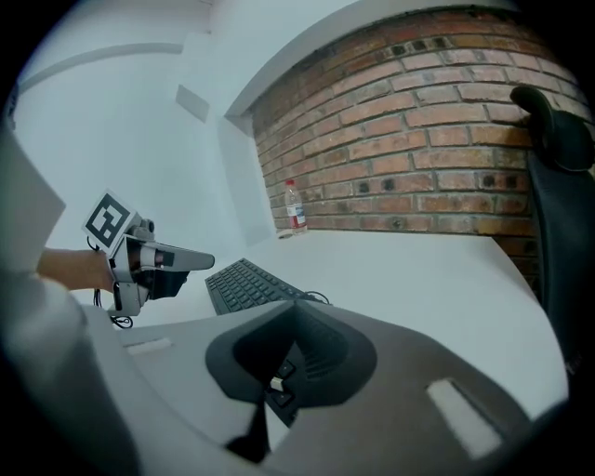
foreground pick, the spot at pixel (325, 196) vs the keyboard at (246, 282) = The keyboard at (246, 282).
distance from camera to the spot at pixel (263, 142) = 63.8 centimeters.
additional distance the spot at pixel (317, 216) beyond the spot at pixel (338, 289) = 34.2 centimeters.
more distant of the spot at pixel (297, 171) / the spot at pixel (202, 263) = The spot at pixel (297, 171).
the spot at pixel (293, 165) distance from lens = 56.8 centimeters.
distance the spot at pixel (325, 196) to the keyboard at (246, 282) = 40.2 centimeters.
